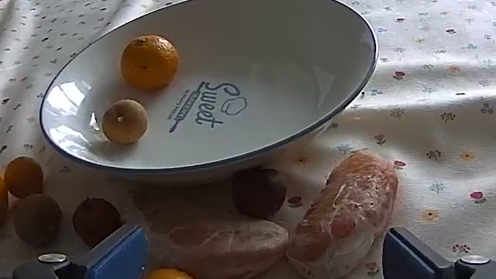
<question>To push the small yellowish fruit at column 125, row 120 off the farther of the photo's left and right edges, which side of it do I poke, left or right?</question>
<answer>left</answer>
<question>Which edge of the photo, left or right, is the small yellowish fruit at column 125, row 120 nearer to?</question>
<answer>left</answer>
